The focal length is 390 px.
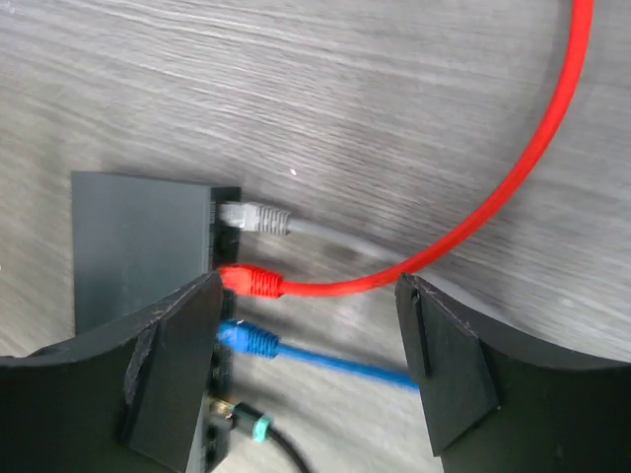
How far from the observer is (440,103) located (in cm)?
15.3

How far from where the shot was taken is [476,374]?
0.080m

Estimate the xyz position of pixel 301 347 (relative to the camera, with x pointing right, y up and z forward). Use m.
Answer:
(-0.008, -0.056, 0.194)

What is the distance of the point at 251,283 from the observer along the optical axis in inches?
7.15

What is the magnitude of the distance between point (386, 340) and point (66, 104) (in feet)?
0.798

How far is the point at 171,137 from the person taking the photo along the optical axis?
0.212 meters

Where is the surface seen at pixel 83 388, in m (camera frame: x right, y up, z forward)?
(-0.039, -0.025, 0.063)

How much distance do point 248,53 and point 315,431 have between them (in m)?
0.192

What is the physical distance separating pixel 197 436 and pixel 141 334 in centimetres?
14.3

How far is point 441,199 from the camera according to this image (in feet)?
0.517

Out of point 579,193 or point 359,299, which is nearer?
point 579,193

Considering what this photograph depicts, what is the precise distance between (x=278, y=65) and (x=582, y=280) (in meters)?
0.155

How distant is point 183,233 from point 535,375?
0.161m

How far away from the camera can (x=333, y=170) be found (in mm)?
175

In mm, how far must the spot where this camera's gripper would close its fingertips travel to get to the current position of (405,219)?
50

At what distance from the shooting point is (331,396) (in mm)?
191

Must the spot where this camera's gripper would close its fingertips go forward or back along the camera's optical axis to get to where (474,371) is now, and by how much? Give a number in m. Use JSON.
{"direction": "back", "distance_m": 0.069}

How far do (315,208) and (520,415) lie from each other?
0.130 m

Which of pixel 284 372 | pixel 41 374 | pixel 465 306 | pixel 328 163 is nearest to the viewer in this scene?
pixel 41 374

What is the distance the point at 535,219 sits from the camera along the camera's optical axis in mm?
144

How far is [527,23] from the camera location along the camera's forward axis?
0.138 meters

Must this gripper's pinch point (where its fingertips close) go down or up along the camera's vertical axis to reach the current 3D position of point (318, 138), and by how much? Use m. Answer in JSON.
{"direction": "up", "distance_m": 0.062}

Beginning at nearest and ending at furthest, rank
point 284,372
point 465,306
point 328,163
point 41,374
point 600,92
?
1. point 41,374
2. point 465,306
3. point 600,92
4. point 328,163
5. point 284,372

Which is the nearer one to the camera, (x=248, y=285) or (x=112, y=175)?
(x=248, y=285)

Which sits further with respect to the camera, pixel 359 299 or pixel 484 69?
pixel 359 299

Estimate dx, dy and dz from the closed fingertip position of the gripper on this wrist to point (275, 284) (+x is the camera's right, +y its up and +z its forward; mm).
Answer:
(-17, -5, 32)

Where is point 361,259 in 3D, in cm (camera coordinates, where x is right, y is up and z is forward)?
(2.0, -1.1, 17.5)
